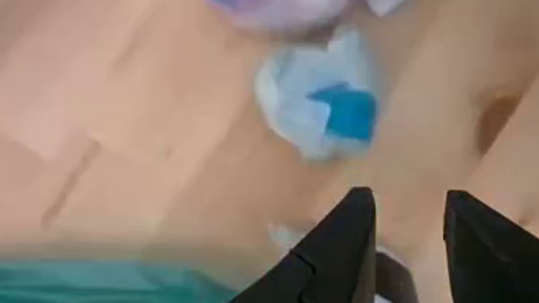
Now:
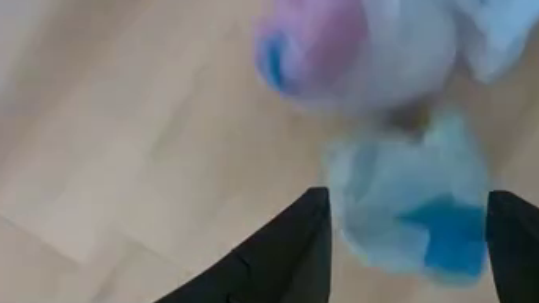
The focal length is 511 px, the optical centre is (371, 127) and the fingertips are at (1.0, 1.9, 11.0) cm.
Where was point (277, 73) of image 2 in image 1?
out of view
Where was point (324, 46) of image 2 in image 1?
out of view
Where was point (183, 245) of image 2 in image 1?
[138, 141]
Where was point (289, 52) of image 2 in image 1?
out of view
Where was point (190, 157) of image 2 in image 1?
[146, 70]
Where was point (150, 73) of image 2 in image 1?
[113, 0]
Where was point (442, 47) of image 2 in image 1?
out of view
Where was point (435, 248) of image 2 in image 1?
[334, 118]
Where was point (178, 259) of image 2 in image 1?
[133, 154]
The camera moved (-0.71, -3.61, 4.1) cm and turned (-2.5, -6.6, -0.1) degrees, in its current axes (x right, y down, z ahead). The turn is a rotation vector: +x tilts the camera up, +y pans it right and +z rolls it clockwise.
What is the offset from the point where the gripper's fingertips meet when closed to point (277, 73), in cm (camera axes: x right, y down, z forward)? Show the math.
Same point in image 1: out of view, so can't triangulate
Depth by eye ~ 11.2 cm
Right of the camera = (x - centre x) * depth / focal length = (277 - 371) * 11.2 / 511 = -2.1 cm
Down from the camera = (y - centre y) * depth / focal length = (73 - 127) * 11.2 / 511 = -1.2 cm
From the fingertips = (right, down, depth) - fingertips = (-2.1, -1.2, 11.2) - (1.0, 1.9, 11.0) = (-3.1, -3.1, 0.2) cm
Is that point where the fingertips would close? no
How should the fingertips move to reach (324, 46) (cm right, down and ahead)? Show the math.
Same point in image 1: out of view, so can't triangulate
Depth by eye ~ 10.9 cm
Right of the camera = (x - centre x) * depth / focal length = (324 - 371) * 10.9 / 511 = -1.0 cm
Down from the camera = (y - centre y) * depth / focal length = (46 - 127) * 10.9 / 511 = -1.7 cm
From the fingertips = (right, down, depth) - fingertips = (-1.0, -1.7, 10.9) - (1.0, 1.9, 11.0) = (-2.0, -3.6, -0.1) cm
Is that point where the fingertips would close? no
